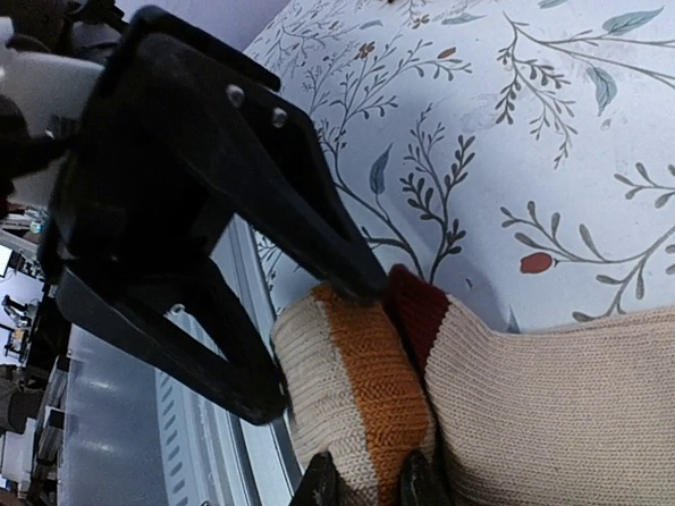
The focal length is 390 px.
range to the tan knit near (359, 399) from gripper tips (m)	0.022
